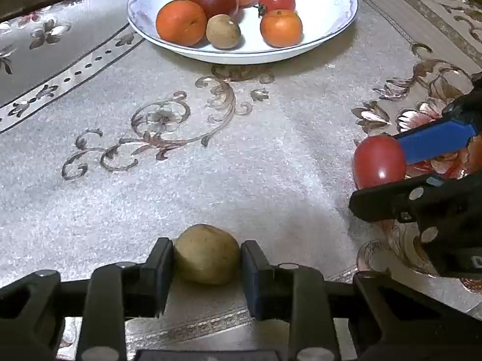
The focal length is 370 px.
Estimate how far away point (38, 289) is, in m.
0.083
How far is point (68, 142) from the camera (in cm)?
22.1
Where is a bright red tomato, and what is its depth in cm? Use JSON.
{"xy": [380, 162], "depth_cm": 16.2}
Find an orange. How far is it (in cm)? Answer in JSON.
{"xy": [180, 22], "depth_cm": 23.4}
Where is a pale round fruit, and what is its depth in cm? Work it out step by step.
Pixel: (205, 251)
Edge pixels: (207, 225), (207, 284)
Apparent size = 284 − 225 = 59 px
True size ≈ 2.4 cm
Depth = focal length × true size / apparent size = 370 × 2.4 / 59 = 15.1 cm
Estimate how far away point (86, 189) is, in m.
0.197
